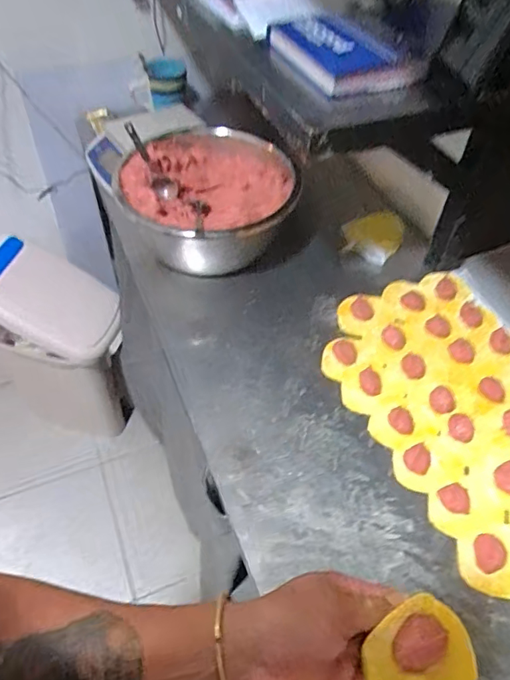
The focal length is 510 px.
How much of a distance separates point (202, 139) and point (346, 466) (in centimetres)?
59.5

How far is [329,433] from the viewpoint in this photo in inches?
25.65

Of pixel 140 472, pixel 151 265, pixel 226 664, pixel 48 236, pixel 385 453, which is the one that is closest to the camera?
pixel 226 664

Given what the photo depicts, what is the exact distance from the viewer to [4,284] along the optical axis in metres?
1.136

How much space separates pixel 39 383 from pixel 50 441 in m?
0.182

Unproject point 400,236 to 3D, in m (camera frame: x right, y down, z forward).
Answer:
(0.244, -0.175, 0.862)

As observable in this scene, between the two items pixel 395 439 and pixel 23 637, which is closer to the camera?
pixel 23 637

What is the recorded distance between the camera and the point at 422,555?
556 mm

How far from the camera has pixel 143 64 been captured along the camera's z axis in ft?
3.407

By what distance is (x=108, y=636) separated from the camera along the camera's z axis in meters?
0.346

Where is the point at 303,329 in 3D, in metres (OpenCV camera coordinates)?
(0.071, -0.016, 0.759)

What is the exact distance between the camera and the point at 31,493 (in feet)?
5.025

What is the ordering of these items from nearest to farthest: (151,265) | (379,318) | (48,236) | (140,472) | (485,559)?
1. (485,559)
2. (379,318)
3. (151,265)
4. (48,236)
5. (140,472)

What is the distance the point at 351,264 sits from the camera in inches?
33.14

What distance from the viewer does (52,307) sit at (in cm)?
117.7

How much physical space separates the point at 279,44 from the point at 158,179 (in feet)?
0.844

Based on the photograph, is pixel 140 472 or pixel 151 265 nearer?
pixel 151 265

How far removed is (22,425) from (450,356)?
4.251 feet

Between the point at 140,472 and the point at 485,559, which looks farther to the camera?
the point at 140,472

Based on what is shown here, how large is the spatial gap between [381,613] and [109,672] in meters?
0.187

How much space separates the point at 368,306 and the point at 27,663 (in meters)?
0.613

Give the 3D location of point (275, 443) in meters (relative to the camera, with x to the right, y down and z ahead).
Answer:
(0.025, 0.129, 0.639)

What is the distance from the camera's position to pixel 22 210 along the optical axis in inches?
44.88
